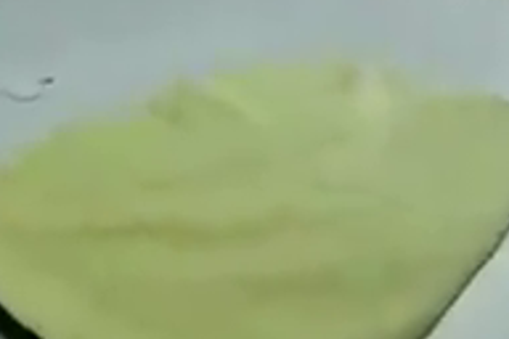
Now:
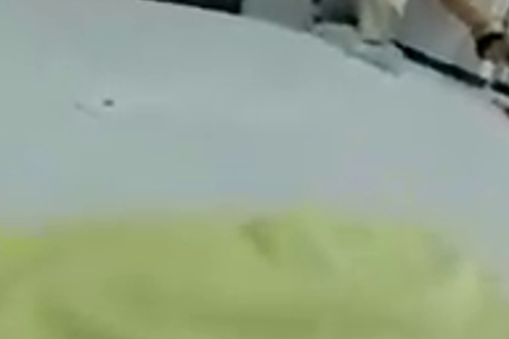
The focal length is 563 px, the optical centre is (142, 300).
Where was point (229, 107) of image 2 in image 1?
[158, 42]
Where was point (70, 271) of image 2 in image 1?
[129, 269]
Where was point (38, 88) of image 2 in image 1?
out of view
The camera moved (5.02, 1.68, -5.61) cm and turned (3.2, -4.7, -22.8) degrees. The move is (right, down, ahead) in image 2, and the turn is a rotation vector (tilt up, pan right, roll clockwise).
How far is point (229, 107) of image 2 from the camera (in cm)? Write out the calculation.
In image 1: (158, 42)
Lens distortion: too large to triangulate
Depth by eye ≈ 53.8 cm
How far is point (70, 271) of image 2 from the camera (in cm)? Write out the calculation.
In image 1: (129, 269)
Lens distortion: small
With the camera's turn undone = (129, 269) rotated by (-3.2, 4.7, 22.8) degrees = (181, 306)
Disparity in x = 181 - 70 = 111 px
Pixels from centre = 181 - 142 = 39 px
Depth = (focal length × move right - pixels from centre × move ahead) / disparity = (563 × 5.02 - 39 × (-5.61)) / 111 = (2826.26 - (-218.79)) / 111 = 3045.05 / 111 = 27.4 cm
